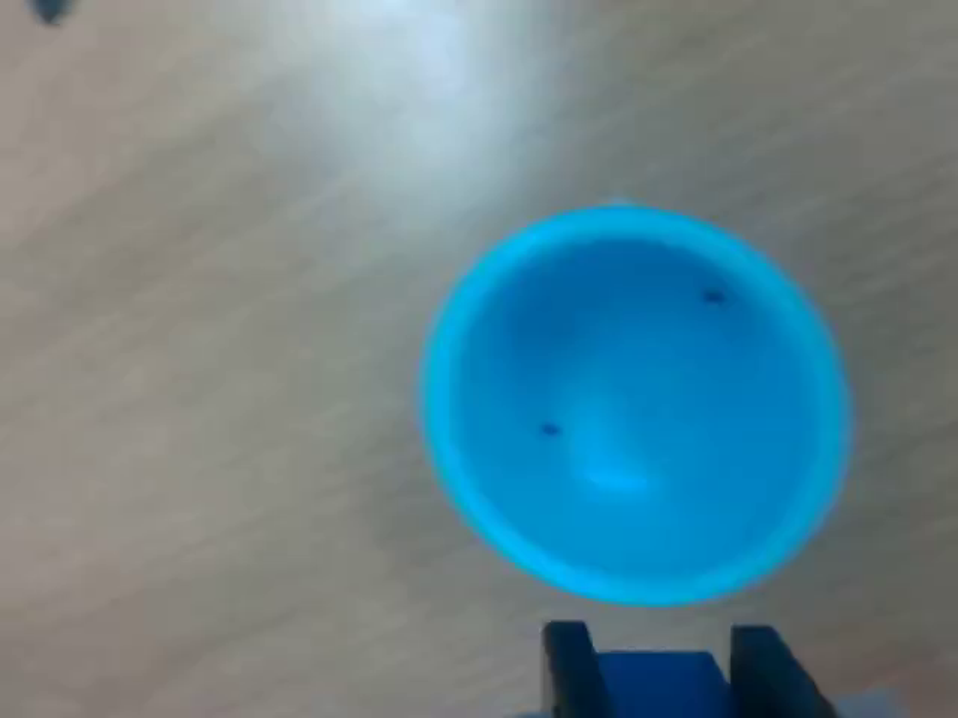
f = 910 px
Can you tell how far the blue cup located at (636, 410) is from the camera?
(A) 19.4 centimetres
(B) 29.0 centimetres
B

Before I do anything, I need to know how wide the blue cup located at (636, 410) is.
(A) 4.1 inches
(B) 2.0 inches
A

